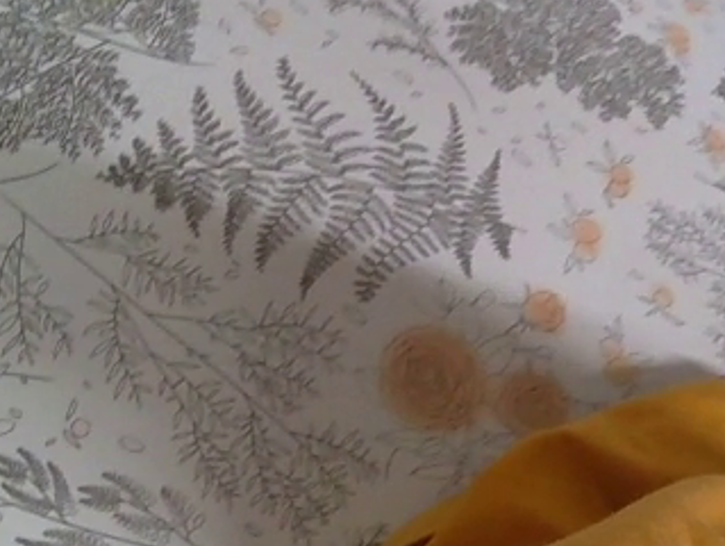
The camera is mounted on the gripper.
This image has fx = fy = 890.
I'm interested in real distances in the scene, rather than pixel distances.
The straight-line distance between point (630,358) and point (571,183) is 3.1 inches.
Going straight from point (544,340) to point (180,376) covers 5.5 inches.
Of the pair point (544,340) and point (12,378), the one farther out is point (544,340).
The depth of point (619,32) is 16.5 inches.
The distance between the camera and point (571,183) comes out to 14.8 inches.
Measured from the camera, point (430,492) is 12.1 inches away.
